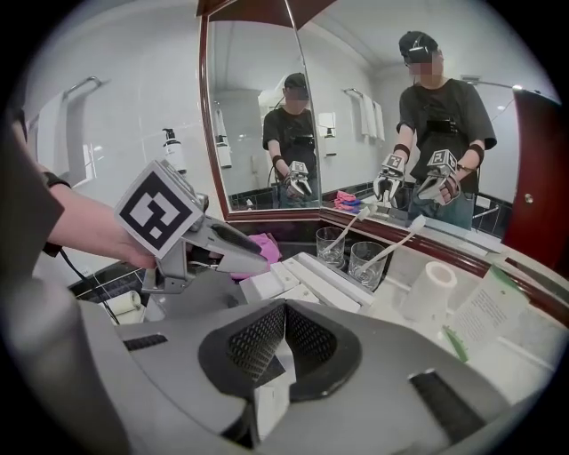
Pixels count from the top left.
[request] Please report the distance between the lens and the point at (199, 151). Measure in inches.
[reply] 15.9 inches, roughly.
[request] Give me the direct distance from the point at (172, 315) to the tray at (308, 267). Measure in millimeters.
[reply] Close to 365 millimeters.
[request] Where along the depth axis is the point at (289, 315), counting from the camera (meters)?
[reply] About 0.094 meters from the camera.
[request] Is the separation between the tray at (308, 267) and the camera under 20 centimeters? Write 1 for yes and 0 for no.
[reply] 0
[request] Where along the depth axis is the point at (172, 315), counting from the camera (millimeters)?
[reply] It's roughly 242 millimeters from the lens.
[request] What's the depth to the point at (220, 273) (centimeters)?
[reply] 39.0 centimeters from the camera.
